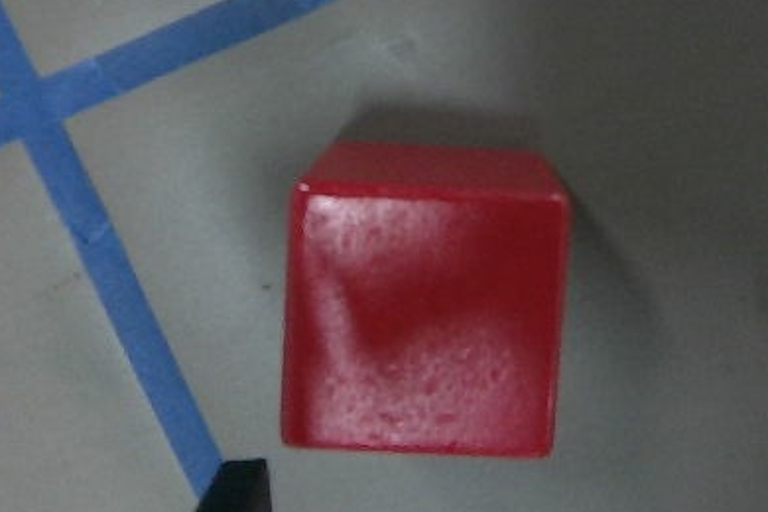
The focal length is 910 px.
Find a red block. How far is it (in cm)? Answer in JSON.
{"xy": [424, 251], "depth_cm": 15.9}
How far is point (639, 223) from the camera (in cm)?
20.9
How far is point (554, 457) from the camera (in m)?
0.218
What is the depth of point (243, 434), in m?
0.216
